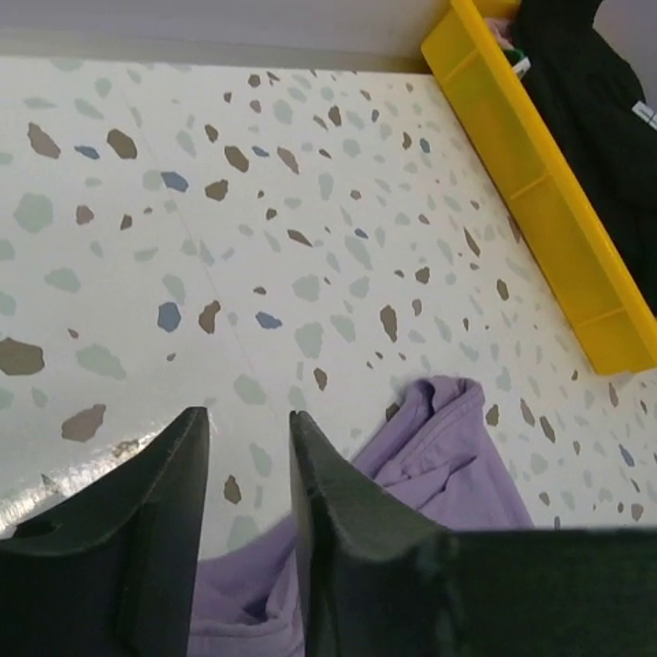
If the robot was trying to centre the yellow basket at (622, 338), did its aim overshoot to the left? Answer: yes
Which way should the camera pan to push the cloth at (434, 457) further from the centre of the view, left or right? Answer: left
